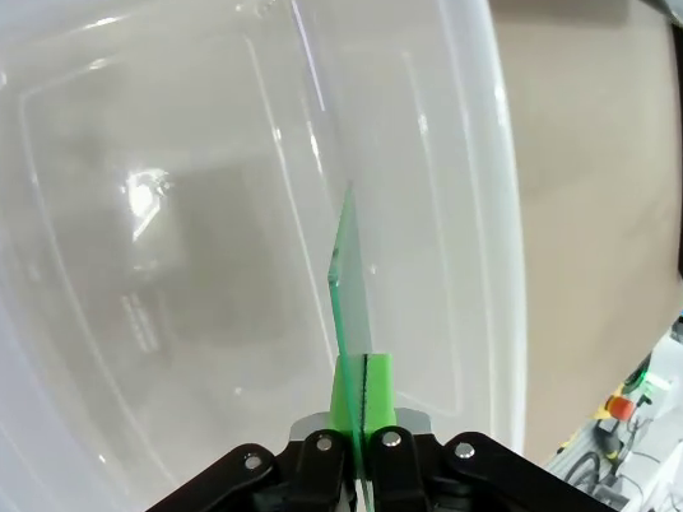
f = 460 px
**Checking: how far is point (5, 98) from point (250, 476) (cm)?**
Around 17.8cm, point to point.

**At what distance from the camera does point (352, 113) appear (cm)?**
That's 23.7cm.

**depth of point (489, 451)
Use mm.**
Maybe 104mm.

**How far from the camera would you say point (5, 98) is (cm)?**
Approximately 15.2cm.

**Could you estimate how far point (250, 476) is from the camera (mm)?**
Roughly 101mm from the viewpoint.

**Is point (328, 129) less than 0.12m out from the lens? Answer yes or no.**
No.

